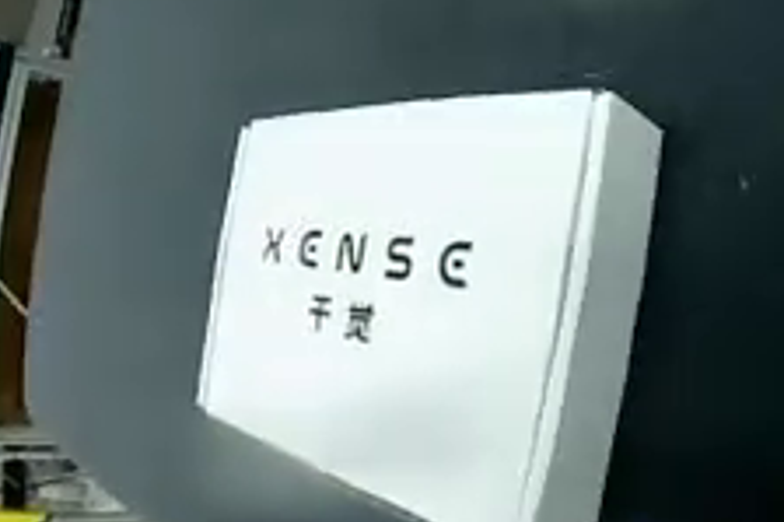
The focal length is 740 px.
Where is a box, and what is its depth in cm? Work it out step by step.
Position in the image: (432, 355)
Edges: (390, 501), (457, 100)
Apparent size = sqrt((457 - 390)^2 + (501 - 100)^2) = 407 px
Actual size: about 13.5 cm
Distance = focal length * actual size / apparent size = 740 * 13.5 / 407 = 24.5 cm
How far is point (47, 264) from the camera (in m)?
0.668
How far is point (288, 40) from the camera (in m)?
0.396
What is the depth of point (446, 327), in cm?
23.2
